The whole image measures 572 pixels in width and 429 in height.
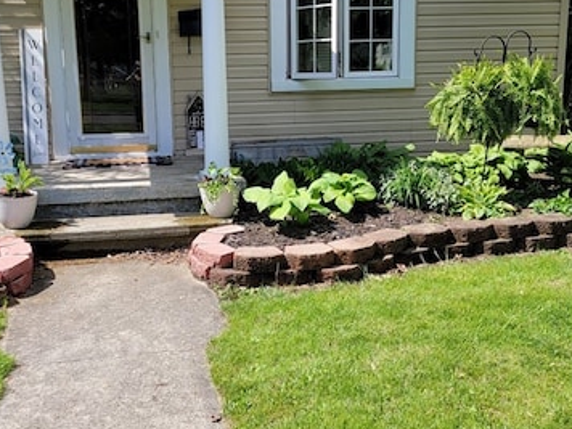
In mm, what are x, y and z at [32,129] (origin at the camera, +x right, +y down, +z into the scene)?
(-2214, -746, 5579)

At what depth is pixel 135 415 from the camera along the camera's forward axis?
273cm

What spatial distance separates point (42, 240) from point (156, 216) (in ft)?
2.84

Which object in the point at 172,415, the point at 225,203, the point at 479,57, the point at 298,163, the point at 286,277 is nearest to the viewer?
the point at 172,415

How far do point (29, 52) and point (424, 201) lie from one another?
3550 millimetres

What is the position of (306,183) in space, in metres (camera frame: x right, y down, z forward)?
(0.16, -0.26, 5.41)

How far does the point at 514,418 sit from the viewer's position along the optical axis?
2.58 m

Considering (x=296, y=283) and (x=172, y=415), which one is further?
(x=296, y=283)

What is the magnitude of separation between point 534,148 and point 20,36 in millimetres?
4613

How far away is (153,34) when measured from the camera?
604 cm

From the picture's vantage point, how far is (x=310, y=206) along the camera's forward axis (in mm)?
4629

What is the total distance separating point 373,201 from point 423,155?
2033 mm

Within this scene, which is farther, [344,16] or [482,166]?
[344,16]

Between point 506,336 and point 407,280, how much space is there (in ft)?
3.06

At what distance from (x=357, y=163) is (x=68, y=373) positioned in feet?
11.2

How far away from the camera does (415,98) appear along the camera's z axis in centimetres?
693

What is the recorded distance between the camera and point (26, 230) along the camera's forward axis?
4551 millimetres

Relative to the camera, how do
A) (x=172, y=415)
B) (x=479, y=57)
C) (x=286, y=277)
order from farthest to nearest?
(x=479, y=57), (x=286, y=277), (x=172, y=415)

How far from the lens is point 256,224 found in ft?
15.6

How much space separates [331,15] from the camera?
19.5 feet

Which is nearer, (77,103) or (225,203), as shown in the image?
(225,203)

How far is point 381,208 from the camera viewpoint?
510 cm

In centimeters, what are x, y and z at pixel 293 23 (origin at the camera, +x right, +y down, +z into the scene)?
(7, -191, 644)
